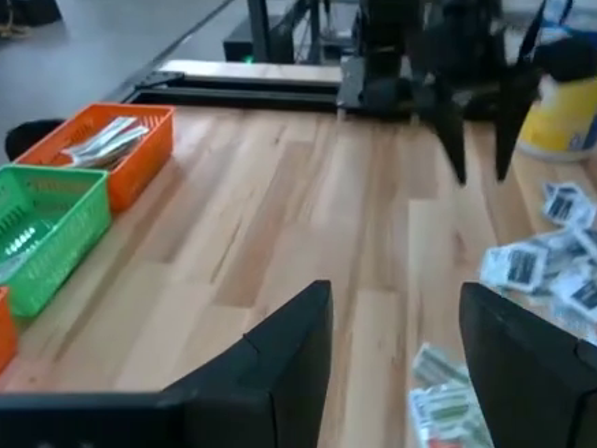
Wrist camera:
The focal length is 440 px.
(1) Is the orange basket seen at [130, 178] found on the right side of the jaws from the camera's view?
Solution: Nope
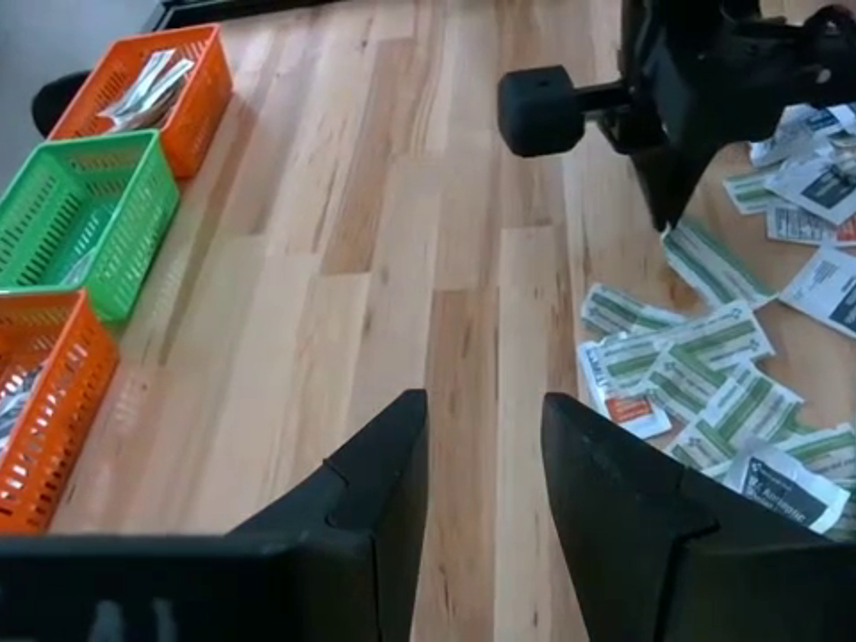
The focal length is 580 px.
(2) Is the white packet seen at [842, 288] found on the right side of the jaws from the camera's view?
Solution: Yep
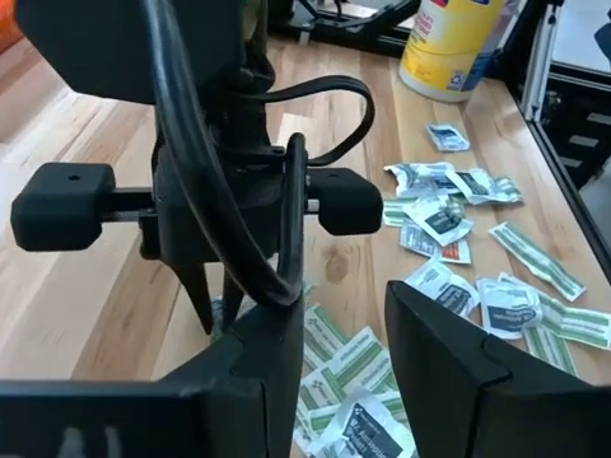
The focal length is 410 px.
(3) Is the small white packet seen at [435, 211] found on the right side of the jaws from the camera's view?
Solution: Yep
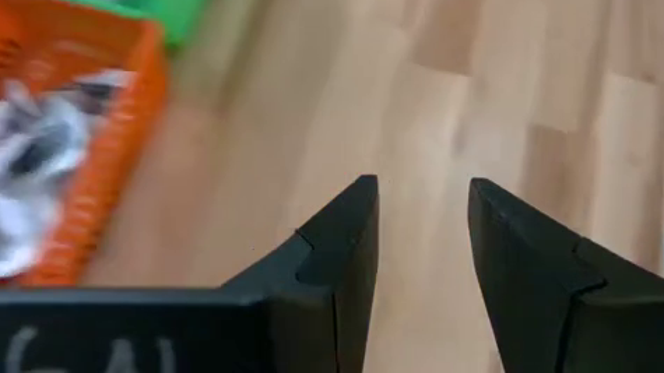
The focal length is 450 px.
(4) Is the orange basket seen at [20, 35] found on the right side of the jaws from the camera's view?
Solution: Nope
